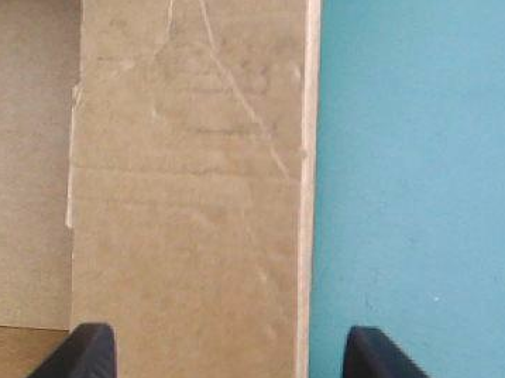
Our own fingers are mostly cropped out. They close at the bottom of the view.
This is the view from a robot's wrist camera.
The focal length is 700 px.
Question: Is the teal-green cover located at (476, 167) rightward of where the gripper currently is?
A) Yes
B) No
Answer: A

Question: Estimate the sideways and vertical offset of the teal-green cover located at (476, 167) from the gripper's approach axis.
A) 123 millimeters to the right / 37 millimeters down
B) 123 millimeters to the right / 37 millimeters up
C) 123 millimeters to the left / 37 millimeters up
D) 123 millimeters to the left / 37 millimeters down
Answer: A

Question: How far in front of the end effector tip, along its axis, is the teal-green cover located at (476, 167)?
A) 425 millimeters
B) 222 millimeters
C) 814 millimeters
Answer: B

